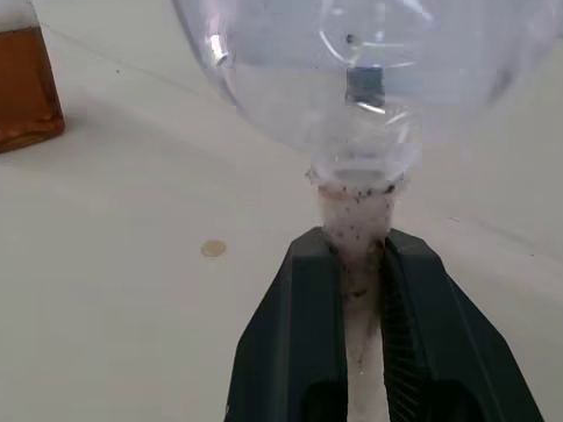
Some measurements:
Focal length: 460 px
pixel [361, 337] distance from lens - 9 centimetres
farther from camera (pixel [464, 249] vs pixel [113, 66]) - pixel [113, 66]
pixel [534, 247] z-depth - 20 centimetres
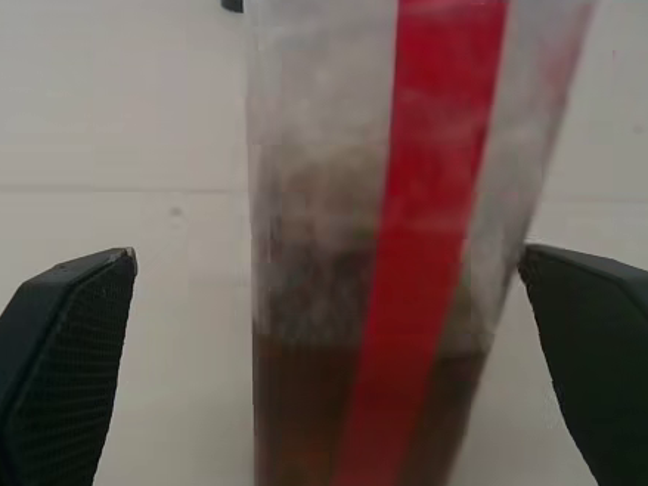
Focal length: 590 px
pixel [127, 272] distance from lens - 9 centimetres
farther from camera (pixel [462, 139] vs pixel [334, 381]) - pixel [334, 381]
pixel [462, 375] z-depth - 11 centimetres
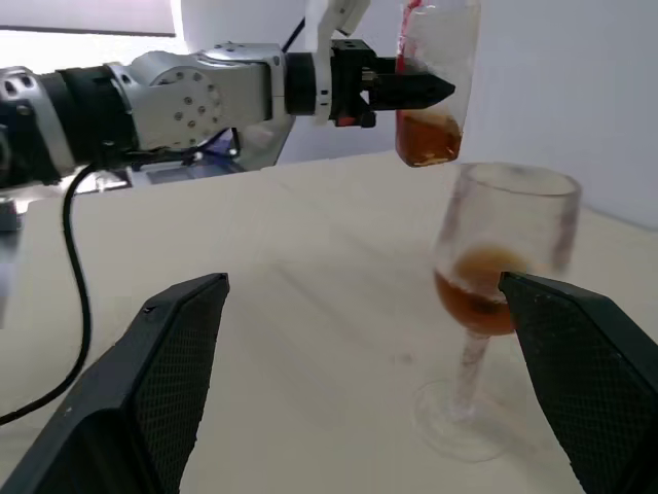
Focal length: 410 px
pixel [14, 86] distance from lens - 22 centimetres
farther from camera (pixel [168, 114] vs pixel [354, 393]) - pixel [354, 393]
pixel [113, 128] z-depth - 24 centimetres
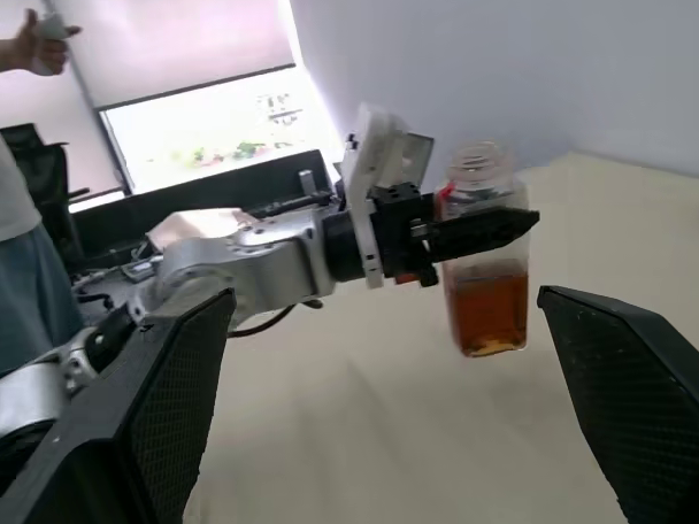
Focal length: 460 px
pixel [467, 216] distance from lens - 27 centimetres
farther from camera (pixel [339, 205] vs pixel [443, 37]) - pixel [443, 37]
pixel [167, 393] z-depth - 7 centimetres
